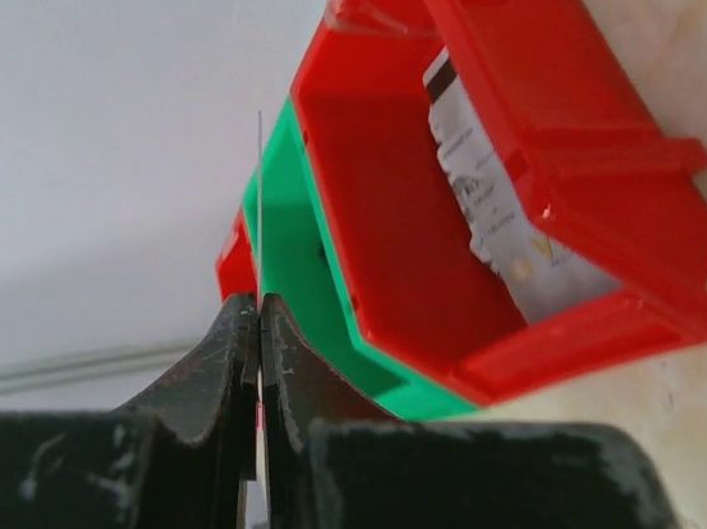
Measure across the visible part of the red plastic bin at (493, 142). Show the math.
Physical size ≈ 13.2 cm
Edge pixels: (320, 192), (640, 100)
Size in the image = √((640 − 320)² + (192 − 100)²) = 333 px
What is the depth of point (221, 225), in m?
0.617
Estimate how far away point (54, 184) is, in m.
0.499
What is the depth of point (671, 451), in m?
0.199
